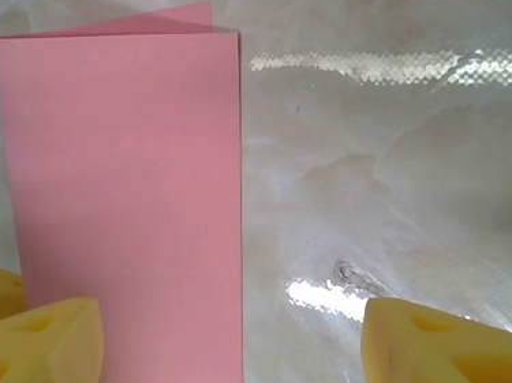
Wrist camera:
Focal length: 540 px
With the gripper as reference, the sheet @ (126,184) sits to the left.
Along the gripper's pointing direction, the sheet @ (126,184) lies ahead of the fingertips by 8.0 cm.
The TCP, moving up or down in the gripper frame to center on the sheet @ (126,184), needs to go 2.3 cm down.
